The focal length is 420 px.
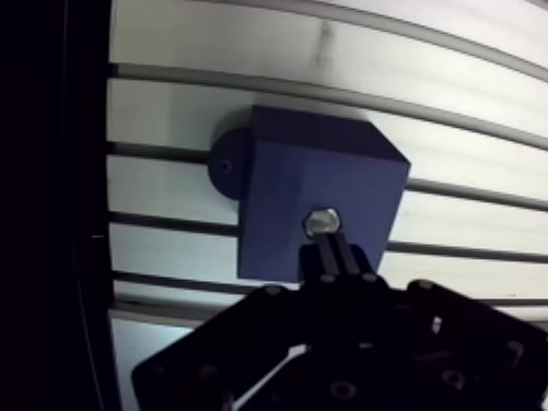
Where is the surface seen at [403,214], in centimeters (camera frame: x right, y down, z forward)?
(9.1, 0.6, 28.7)

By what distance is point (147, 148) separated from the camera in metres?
0.260

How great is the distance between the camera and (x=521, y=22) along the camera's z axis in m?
0.227

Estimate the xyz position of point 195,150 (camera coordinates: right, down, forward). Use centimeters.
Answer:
(-5.0, -3.5, 26.2)

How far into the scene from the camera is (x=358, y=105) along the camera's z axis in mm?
254

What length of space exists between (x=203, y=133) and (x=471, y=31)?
183mm

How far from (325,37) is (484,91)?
11.4 centimetres

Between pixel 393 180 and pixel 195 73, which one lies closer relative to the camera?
pixel 393 180

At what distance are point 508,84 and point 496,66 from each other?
0.057 ft

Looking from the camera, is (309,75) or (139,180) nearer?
(309,75)

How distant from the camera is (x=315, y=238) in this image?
0.173 metres

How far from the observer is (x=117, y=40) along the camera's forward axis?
22.0 cm

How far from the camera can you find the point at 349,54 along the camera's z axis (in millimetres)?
234

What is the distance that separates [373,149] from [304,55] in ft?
0.241

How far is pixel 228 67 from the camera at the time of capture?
233 millimetres

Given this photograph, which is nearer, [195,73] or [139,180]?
[195,73]

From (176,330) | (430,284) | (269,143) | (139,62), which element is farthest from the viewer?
(176,330)

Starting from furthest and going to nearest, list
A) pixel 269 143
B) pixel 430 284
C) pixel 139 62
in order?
pixel 139 62, pixel 269 143, pixel 430 284

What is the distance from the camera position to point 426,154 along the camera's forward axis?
26.8cm

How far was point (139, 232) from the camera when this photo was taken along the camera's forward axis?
280 millimetres

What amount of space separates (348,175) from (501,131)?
158 millimetres

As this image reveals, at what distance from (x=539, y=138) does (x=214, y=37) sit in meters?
0.247

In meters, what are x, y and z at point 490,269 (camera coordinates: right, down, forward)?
(0.184, 0.053, 0.319)
